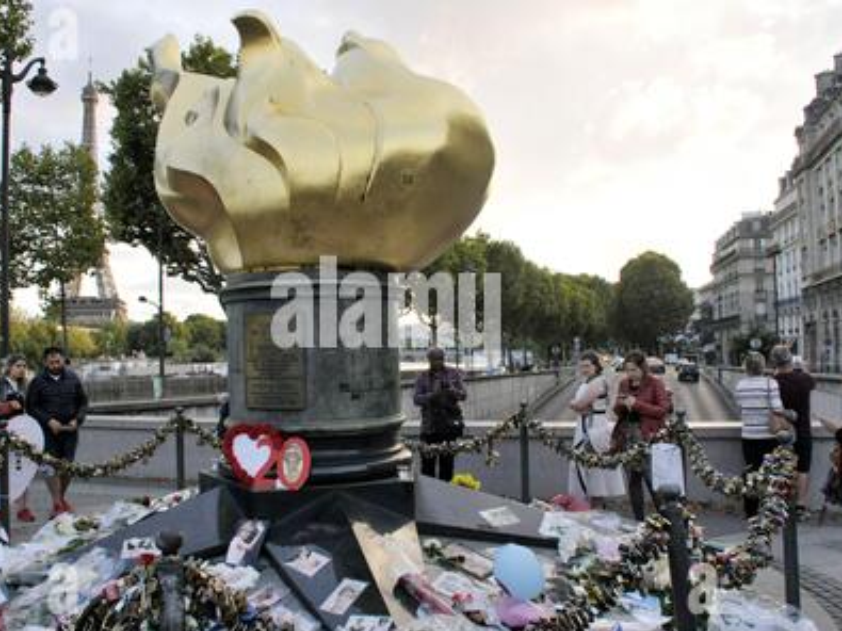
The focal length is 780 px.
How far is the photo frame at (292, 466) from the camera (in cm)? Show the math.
Opposite edges: (294, 436), (294, 490)
Physical size ≈ 37.6 cm
Size in pixels = 490 − 436 = 54 px
Depth = focal length × physical size / size in pixels = 780 × 37.6 / 54 = 543.1 cm
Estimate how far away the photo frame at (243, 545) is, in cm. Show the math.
Opposite edges: (255, 519), (237, 566)
Physical size ≈ 33.2 cm
Size in pixels = √((255 − 237)² + (566 − 519)²) = 50 px
Depth = focal length × physical size / size in pixels = 780 × 33.2 / 50 = 517.9 cm
